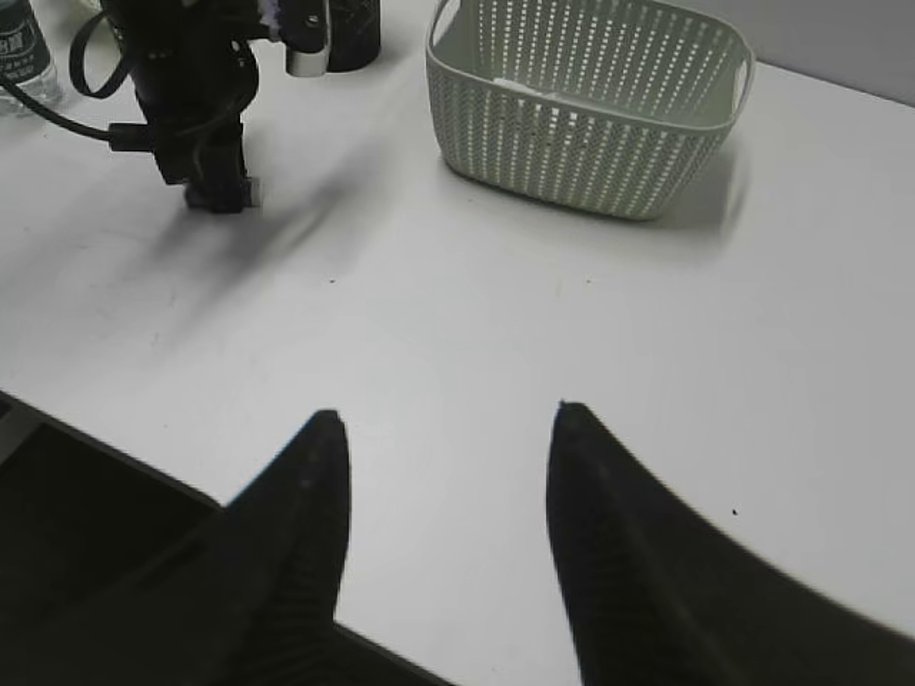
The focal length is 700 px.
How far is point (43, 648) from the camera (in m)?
0.059
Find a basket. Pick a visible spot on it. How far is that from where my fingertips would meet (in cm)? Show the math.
Where the fingertips would meet: at (453, 464), depth: about 12.1 cm
Basket: at (574, 65), depth: about 55.5 cm
Forward = object depth - fingertip depth = 55.5 - 12.1 = 43.4 cm
Right of the fingertips: about 9.0 cm
Down from the fingertips: about -22.4 cm
Distance = sqrt(forward^2 + right^2 + down^2) = sqrt(43.4^2 + 9.0^2 + (-22.4)^2) = 49.7 cm
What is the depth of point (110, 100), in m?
0.535
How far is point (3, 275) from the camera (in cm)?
42.7
